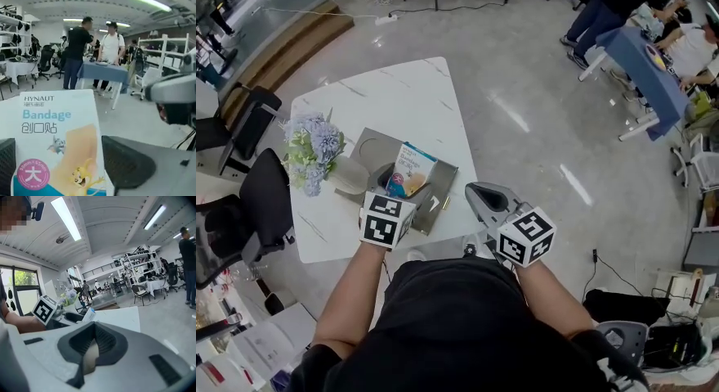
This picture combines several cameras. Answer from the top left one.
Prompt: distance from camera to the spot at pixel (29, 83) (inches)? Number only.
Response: 92.9

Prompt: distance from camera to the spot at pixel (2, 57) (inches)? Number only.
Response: 68.6

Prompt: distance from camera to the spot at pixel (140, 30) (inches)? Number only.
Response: 206.1

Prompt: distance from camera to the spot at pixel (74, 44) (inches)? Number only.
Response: 66.9

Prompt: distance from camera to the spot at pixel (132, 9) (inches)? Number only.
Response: 131.4

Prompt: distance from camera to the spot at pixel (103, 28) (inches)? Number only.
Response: 195.8

